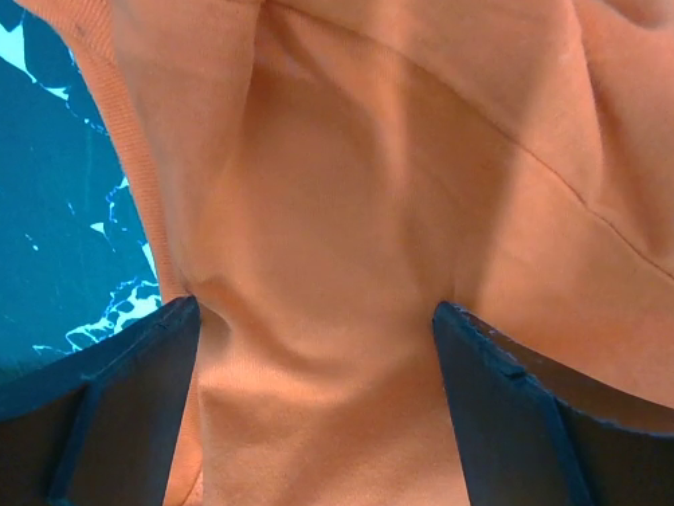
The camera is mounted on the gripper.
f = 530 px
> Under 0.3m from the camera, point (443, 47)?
Yep
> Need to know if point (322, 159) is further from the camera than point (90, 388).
Yep
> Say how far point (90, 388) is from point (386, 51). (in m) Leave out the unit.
0.090
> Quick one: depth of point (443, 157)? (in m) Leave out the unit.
0.128
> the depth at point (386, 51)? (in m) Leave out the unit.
0.117
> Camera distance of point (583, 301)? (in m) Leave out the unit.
0.144
